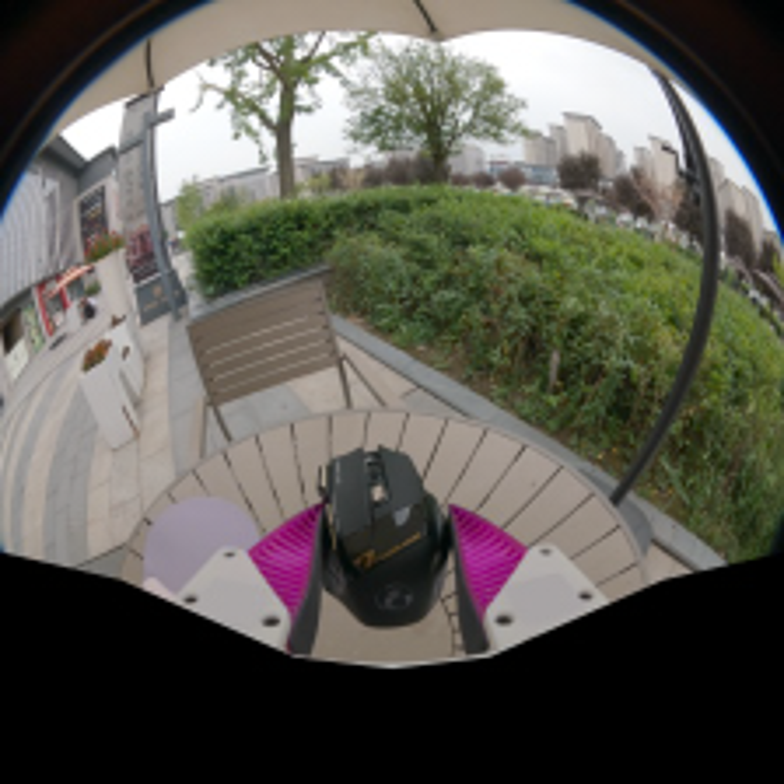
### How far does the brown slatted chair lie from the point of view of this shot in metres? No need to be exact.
0.94

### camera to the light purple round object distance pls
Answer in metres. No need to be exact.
0.35

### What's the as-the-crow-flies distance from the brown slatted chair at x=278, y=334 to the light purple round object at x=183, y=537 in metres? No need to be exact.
0.73

